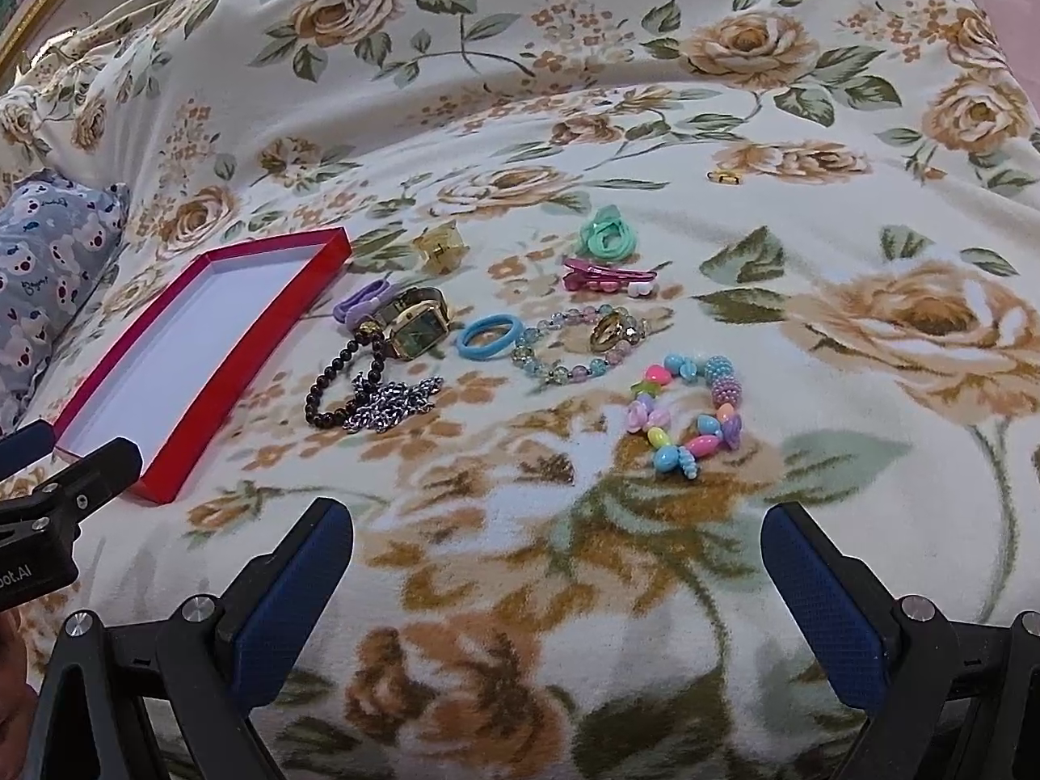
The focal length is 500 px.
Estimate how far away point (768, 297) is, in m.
0.25
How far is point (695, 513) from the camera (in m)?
0.16
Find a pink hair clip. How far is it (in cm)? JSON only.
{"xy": [585, 277], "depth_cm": 29.3}
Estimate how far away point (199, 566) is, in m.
0.17
